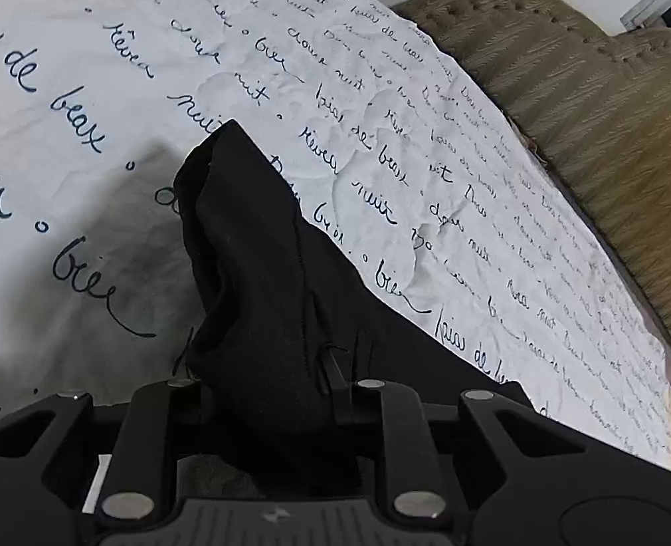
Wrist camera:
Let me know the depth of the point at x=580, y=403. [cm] 48 centimeters
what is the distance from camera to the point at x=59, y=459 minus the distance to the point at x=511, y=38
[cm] -89 centimeters
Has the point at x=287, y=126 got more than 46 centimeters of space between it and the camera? no
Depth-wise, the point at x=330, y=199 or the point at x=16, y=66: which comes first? the point at x=16, y=66
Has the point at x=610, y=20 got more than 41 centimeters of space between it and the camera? yes
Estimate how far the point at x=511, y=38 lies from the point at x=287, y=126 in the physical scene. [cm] 87 centimeters
